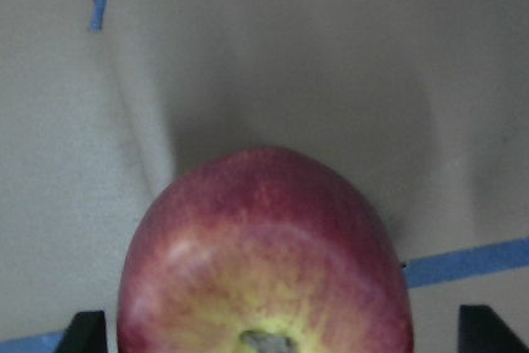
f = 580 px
**Question:** From the end effector's own viewpoint, up or down to point at the red apple at pixel [265, 292]?
**Answer:** Up

**Question:** sideways offset the red apple at pixel [265, 292] vs gripper
**Answer:** 0.5 centimeters left

